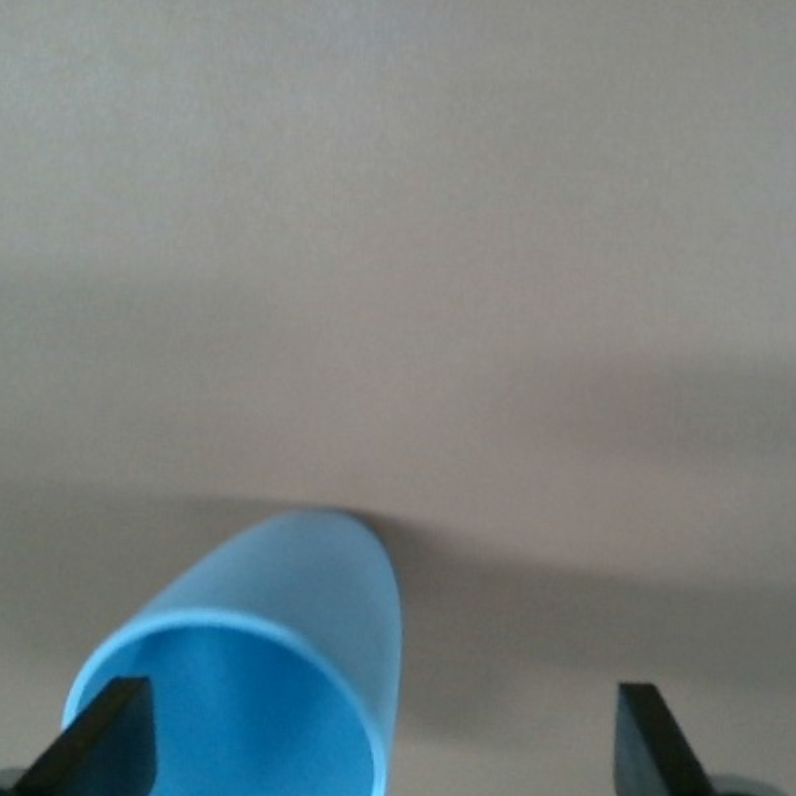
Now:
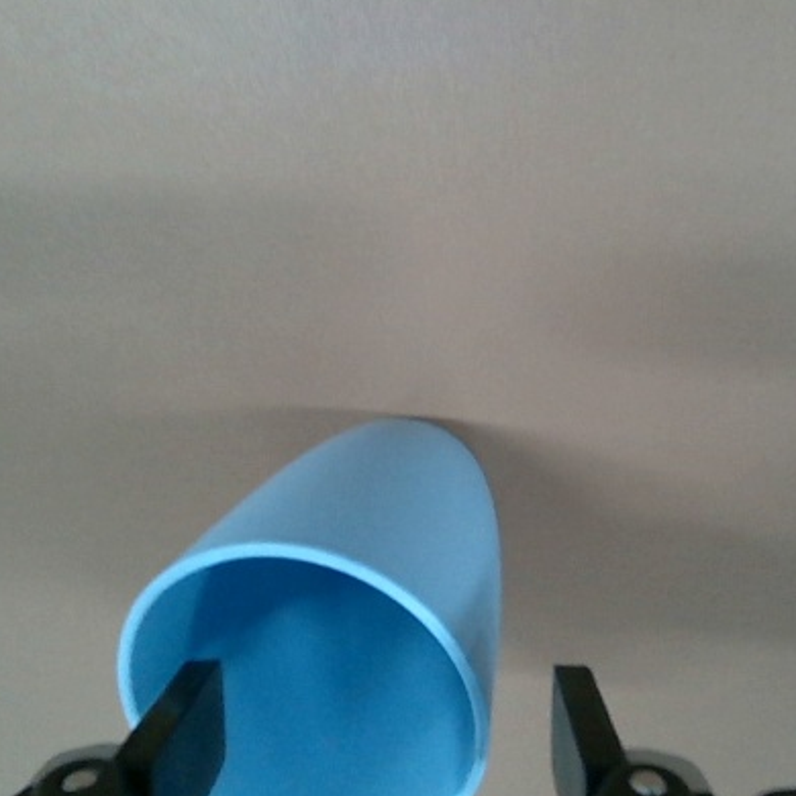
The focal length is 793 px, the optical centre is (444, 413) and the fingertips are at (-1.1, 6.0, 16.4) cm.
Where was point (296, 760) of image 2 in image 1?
out of view
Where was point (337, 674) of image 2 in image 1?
[253, 732]
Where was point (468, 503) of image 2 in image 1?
[379, 586]
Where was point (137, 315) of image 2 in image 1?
[63, 404]
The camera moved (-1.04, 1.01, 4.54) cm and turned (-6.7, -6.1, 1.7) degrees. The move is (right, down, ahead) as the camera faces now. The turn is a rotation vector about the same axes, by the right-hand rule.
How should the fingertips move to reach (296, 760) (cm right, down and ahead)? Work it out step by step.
Same point in image 1: out of view, so can't triangulate
Depth: about 16.8 cm
Right of the camera = (x - centre x) * depth / focal length = (296 - 444) * 16.8 / 793 = -3.1 cm
Down from the camera = (y - centre y) * depth / focal length = (760 - 413) * 16.8 / 793 = 7.4 cm
Offset = (right, down, depth) - fingertips = (-3.1, 7.4, 16.8) - (-1.1, 6.0, 16.4) = (-2.0, 1.4, 0.4) cm
Between the fingers? maybe
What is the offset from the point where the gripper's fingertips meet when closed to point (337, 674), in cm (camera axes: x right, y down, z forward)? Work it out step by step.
Same point in image 1: (253, 732)
Lens distortion: too large to triangulate
Depth: about 19.4 cm
Right of the camera = (x - centre x) * depth / focal length = (337 - 444) * 19.4 / 793 = -2.6 cm
Down from the camera = (y - centre y) * depth / focal length = (674 - 413) * 19.4 / 793 = 6.4 cm
Offset = (right, down, depth) - fingertips = (-2.6, 6.4, 19.4) - (-1.1, 6.0, 16.4) = (-1.5, 0.4, 3.0) cm
Between the fingers? no
